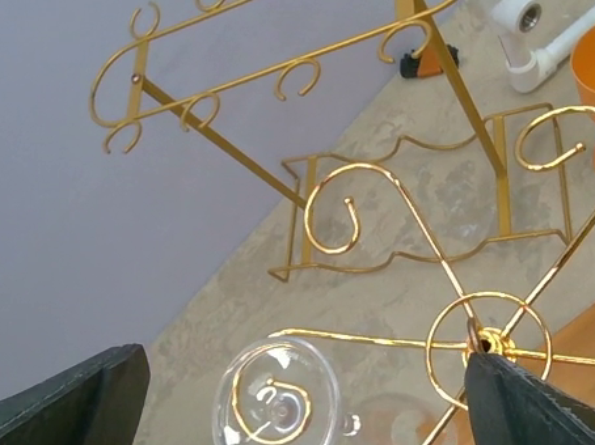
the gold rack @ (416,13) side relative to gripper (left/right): right
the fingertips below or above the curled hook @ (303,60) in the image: below
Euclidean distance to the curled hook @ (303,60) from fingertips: 27.0 cm
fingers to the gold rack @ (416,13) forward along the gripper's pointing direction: 27.2 cm
